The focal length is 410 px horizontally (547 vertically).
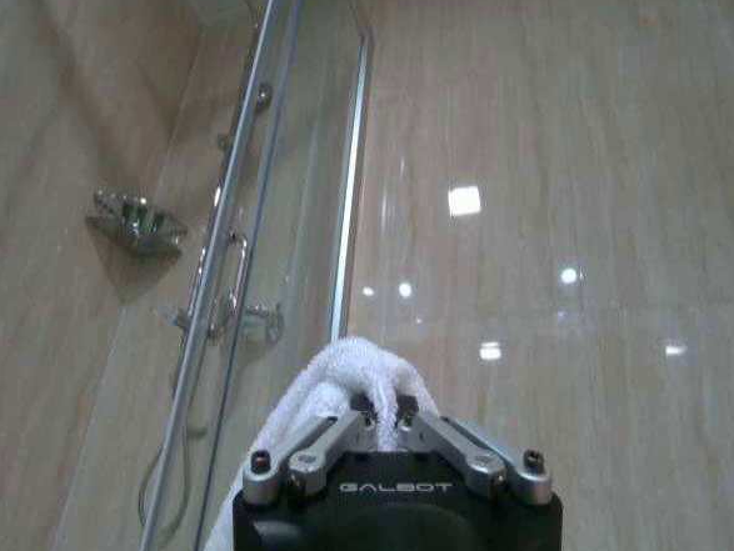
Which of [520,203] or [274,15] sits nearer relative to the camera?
[274,15]

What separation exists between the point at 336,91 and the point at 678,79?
3.003ft

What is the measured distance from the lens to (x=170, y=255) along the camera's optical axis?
4.769ft

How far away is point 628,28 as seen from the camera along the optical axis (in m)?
1.155

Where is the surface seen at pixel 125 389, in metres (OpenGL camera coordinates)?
(-0.775, -0.274, -1.299)

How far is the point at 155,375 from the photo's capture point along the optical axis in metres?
1.283

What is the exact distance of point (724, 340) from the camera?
829 millimetres

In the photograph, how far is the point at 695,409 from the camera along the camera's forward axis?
0.807 m

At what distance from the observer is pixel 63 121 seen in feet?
4.208

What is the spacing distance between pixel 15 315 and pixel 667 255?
167.3 cm

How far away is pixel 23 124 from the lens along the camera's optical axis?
1.177 meters

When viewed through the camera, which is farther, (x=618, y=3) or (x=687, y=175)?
(x=618, y=3)

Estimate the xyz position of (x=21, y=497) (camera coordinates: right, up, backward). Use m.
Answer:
(-0.957, -0.463, -1.119)

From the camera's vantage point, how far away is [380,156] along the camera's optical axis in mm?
1290

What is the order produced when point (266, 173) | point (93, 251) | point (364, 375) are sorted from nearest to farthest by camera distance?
1. point (364, 375)
2. point (266, 173)
3. point (93, 251)

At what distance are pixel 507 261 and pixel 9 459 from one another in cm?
138.9

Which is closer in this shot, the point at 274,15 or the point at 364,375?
the point at 364,375

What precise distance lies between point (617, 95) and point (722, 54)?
240mm

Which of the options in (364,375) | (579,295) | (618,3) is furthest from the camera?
(618,3)

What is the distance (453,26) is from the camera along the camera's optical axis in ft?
4.523

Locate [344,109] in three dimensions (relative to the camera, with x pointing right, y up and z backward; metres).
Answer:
(-0.073, 0.400, -1.306)

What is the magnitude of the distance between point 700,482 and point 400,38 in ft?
4.089

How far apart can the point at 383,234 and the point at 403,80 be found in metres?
0.447
